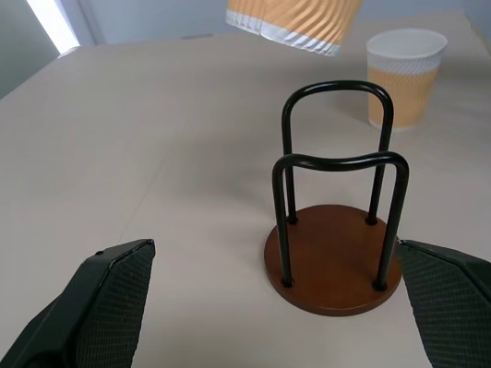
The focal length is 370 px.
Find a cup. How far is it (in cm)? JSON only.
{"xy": [403, 55], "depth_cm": 34.7}
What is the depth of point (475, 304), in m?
0.070
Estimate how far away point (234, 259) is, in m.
0.281
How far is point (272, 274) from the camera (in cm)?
25.3
